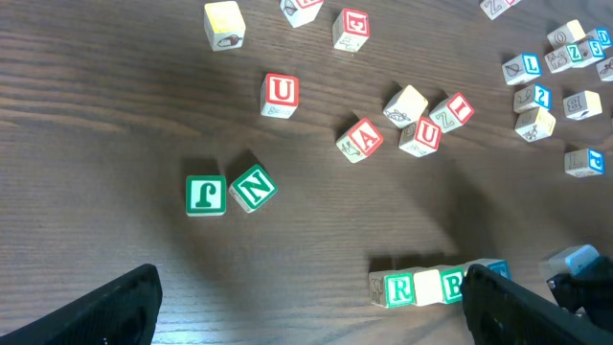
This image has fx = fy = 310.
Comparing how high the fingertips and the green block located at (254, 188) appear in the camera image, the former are lower.
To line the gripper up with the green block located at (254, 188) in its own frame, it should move 45 mm to the left and 54 mm down.
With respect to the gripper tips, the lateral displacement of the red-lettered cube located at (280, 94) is 26 mm to the left.
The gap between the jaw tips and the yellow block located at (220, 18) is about 267 mm.
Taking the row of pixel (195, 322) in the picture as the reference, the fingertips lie above it.
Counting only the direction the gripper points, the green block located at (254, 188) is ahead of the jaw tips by 158 mm.
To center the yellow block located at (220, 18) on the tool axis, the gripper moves 80 mm to the left and 74 mm up.
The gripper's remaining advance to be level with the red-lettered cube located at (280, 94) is 218 mm.
